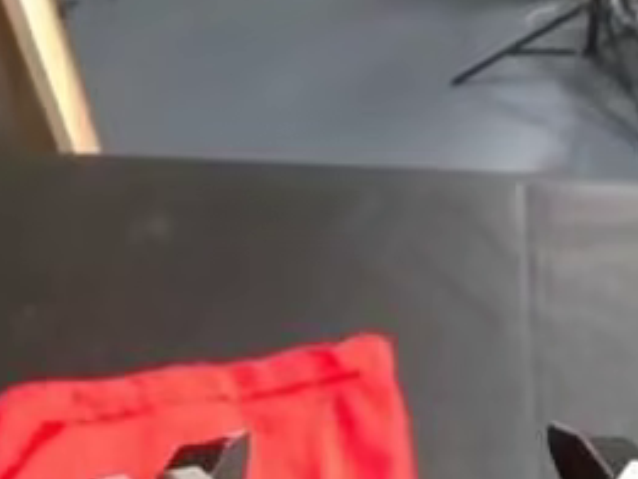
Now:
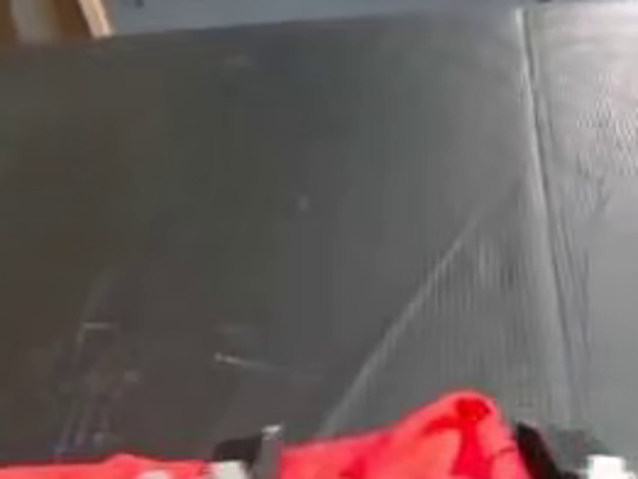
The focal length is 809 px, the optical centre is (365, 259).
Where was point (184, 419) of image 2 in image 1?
out of view
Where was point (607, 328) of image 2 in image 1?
out of view
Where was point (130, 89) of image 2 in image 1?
[6, 257]
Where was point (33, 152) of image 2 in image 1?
out of view
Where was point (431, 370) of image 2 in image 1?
out of view
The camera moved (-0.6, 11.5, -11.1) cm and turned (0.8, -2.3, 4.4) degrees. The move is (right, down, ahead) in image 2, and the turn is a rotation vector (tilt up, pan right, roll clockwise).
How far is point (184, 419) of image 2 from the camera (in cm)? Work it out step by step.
Same point in image 1: out of view, so can't triangulate
Depth ~ 25.6 cm
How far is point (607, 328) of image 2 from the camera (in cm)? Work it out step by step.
Same point in image 1: out of view, so can't triangulate
Depth ~ 26.1 cm
